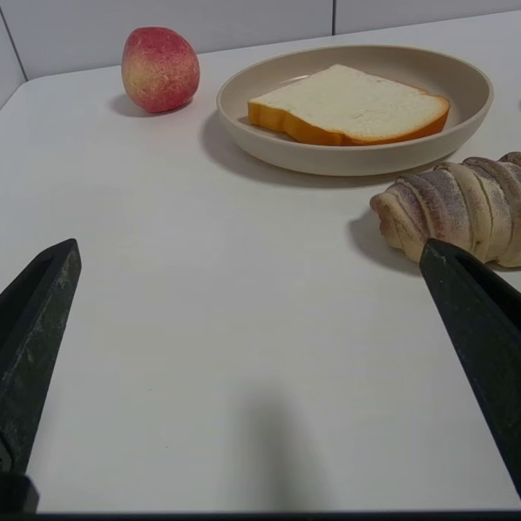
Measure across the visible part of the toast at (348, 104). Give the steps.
Real size ≈ 15.4 cm
Endpoints: (247, 104), (449, 104)
Size in pixels = 449 − 247 = 202 px
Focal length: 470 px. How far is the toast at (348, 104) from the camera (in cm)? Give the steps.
Distance = focal length × real size ÷ size in pixels = 470 × 15.4 ÷ 202 = 35.8 cm
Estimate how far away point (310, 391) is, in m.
0.21
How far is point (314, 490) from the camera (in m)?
0.17
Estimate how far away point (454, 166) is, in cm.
25.3
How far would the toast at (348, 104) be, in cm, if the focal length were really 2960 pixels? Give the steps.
Distance = focal length × real size ÷ size in pixels = 2960 × 15.4 ÷ 202 = 225.7 cm
